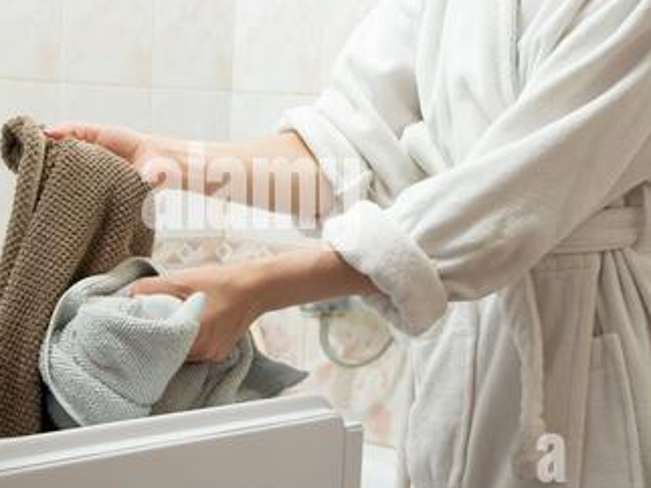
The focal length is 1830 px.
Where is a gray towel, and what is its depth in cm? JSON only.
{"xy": [142, 355], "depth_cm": 182.4}
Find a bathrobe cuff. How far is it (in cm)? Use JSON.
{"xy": [391, 266], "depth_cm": 218.7}
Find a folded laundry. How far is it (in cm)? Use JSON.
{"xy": [51, 260], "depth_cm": 191.9}
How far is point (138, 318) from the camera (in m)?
1.831
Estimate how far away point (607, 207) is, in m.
2.393
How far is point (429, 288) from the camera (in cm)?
219.9
